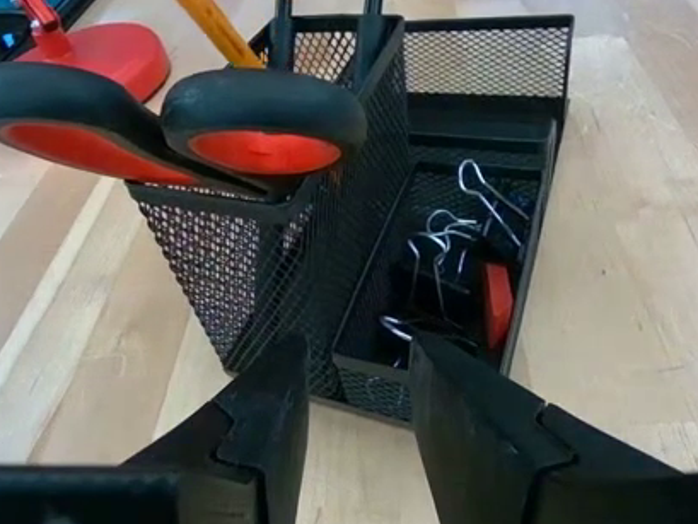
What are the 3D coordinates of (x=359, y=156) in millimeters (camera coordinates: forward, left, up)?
(179, -3, 34)

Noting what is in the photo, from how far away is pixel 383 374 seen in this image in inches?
6.70

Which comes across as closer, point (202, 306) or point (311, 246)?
point (311, 246)

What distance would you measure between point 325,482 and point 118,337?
11.9 centimetres

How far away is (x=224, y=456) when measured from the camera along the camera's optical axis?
0.194 ft

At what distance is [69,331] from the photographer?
0.25 metres

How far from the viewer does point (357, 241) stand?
0.19m

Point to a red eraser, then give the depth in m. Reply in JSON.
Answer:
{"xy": [497, 304], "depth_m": 0.201}

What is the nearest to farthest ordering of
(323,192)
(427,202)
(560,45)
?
(323,192) < (427,202) < (560,45)

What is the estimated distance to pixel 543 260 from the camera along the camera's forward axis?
235 millimetres

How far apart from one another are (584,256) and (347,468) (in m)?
0.13

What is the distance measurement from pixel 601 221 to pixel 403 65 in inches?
4.36

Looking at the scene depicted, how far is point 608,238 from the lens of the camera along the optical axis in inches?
9.38

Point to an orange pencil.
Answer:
(190, 4)

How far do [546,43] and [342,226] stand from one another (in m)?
0.18

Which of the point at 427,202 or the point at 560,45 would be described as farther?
the point at 560,45

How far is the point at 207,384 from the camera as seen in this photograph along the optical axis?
21.6cm

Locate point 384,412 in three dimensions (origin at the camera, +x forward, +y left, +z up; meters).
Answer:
(0.188, -0.012, -0.051)

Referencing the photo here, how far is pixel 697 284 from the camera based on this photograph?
0.21 metres
